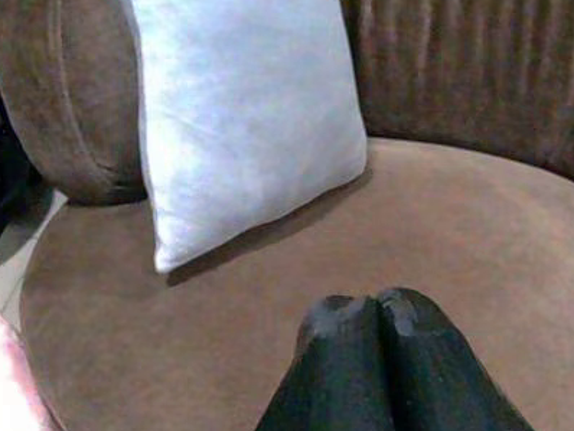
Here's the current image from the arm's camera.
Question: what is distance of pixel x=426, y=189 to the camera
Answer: 0.631 metres

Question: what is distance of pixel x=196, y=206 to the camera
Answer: 0.498 metres

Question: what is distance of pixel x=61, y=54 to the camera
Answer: 0.550 metres

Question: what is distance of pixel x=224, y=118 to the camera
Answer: 0.484 metres

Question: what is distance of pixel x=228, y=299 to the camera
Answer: 0.505 metres

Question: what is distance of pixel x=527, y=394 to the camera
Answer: 0.428 metres

